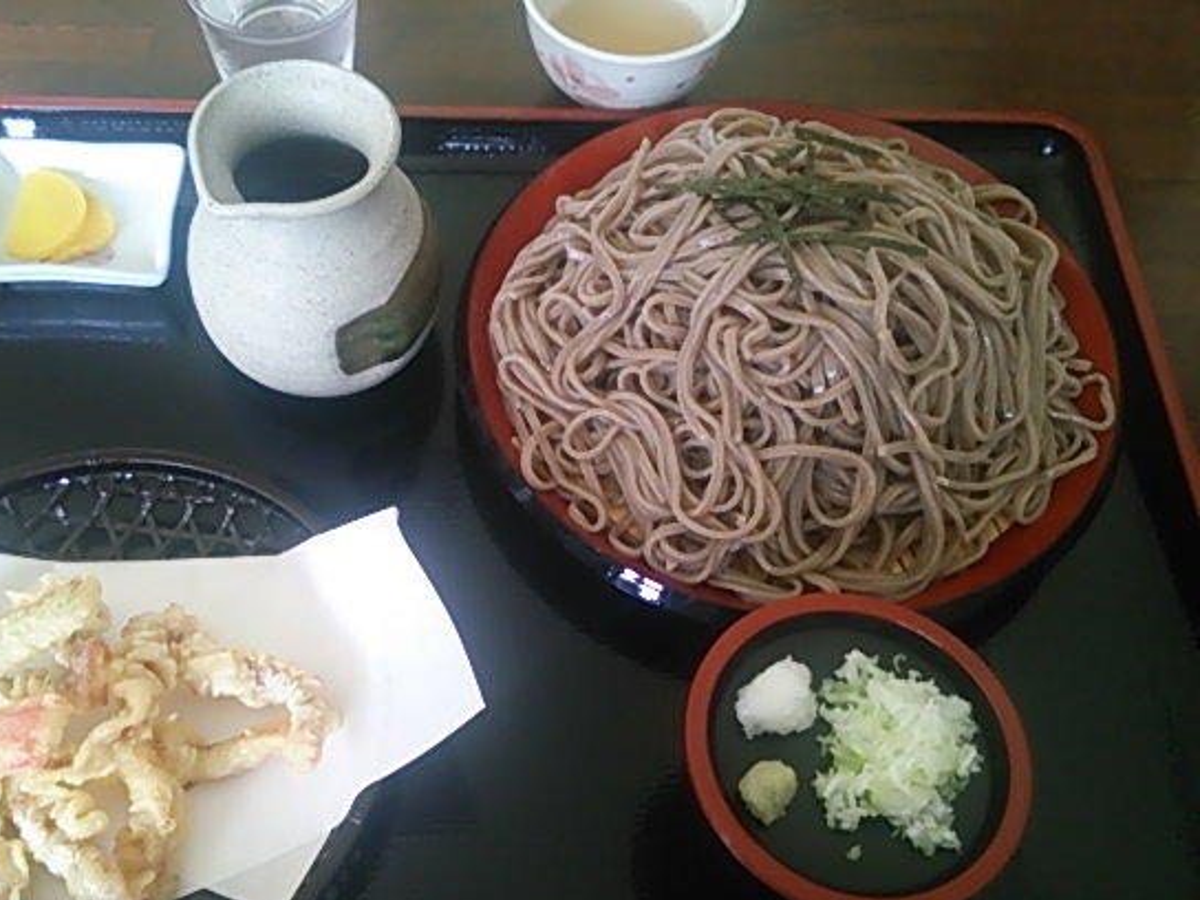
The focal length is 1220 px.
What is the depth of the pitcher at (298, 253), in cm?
42.4
